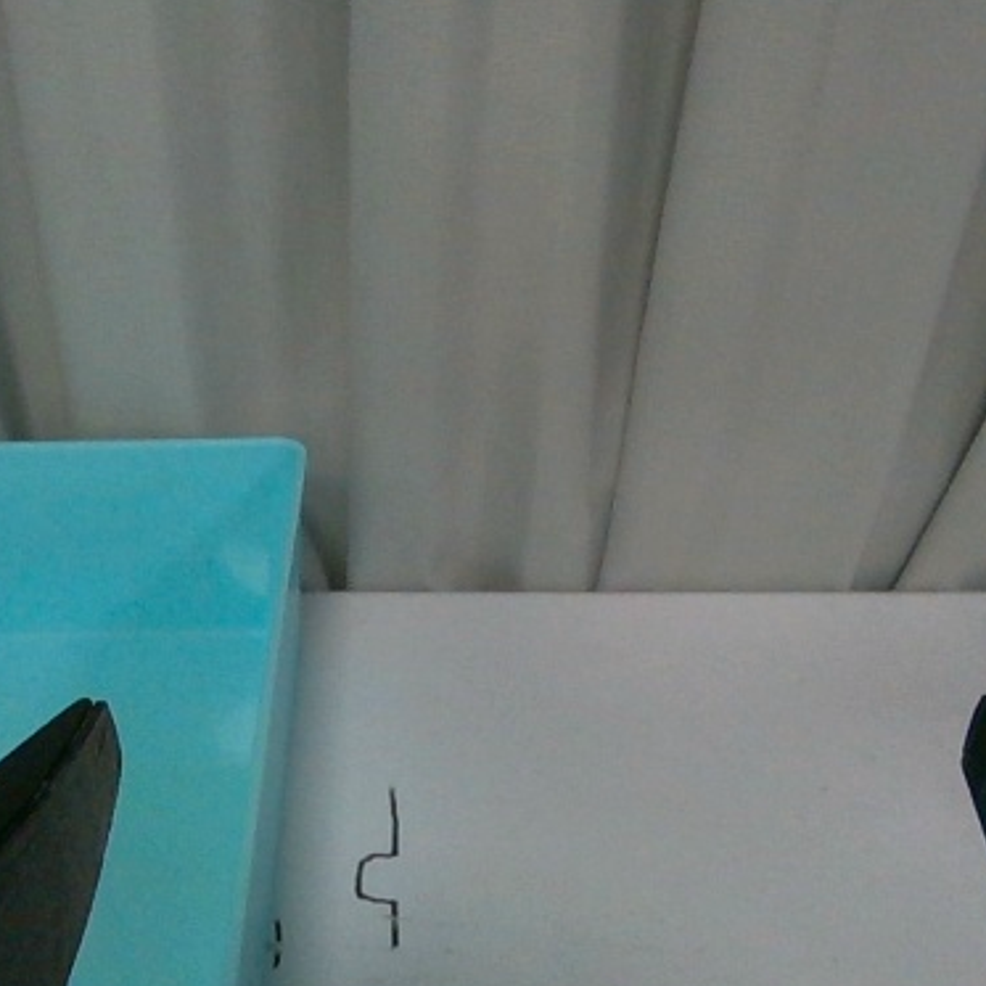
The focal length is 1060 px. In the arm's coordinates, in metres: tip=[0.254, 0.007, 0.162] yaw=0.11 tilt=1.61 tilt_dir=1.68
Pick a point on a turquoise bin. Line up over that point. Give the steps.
Turquoise bin: pixel (35, 458)
Where the gripper would land: below the image
Offset right in the image ≈ -0.175 m
Offset up in the image ≈ 0.324 m
Image right, in the arm's axes = (cos(yaw), sin(yaw)) = (cos(0.11), sin(0.11)) = (0.994, 0.110)
Image up, in the arm's axes = (-sin(yaw), cos(yaw)) = (-0.110, 0.994)
Move = offset right × image right + offset up × image up = -0.175 × (0.994, 0.110) + 0.324 × (-0.110, 0.994) = (-0.210, 0.303) m
Goal = tip + move = (0.254, 0.007) + (-0.210, 0.303) = (0.044, 0.310) m
Length of the move = √((-0.210)² + 0.303²) = 0.369 m
Lined up before the move (within 0.02 m)? 0.369 ≥ 0.02, so no
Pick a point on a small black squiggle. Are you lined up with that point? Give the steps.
Small black squiggle: pixel (395, 828)
Where the gripper would land: below the image
Offset right in the image ≈ -0.018 m
Offset up in the image ≈ 0.221 m
Image right, in the arm's axes = (cos(yaw), sin(yaw)) = (cos(0.11), sin(0.11)) = (0.994, 0.110)
Image up, in the arm's axes = (-sin(yaw), cos(yaw)) = (-0.110, 0.994)
Move = offset right × image right + offset up × image up = -0.018 × (0.994, 0.110) + 0.221 × (-0.110, 0.994) = (-0.042, 0.218) m
Goal = tip + move = (0.254, 0.007) + (-0.042, 0.218) = (0.212, 0.225) m
Length of the move = √((-0.042)² + 0.218²) = 0.222 m
Lined up (within 0.02 m)? 0.222 ≥ 0.02, so no
